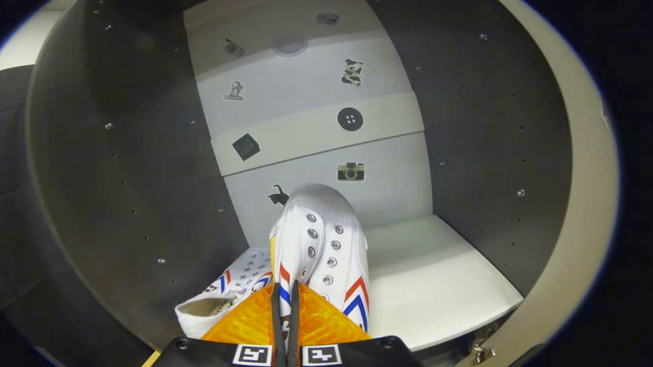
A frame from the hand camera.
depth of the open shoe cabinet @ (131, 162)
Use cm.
15.7 cm
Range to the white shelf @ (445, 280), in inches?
8.1 in
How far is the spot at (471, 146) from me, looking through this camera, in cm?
22.0 cm
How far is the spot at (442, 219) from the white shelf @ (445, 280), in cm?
15.4 cm
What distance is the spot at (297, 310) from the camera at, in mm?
102 mm
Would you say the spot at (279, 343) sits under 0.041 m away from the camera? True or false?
false
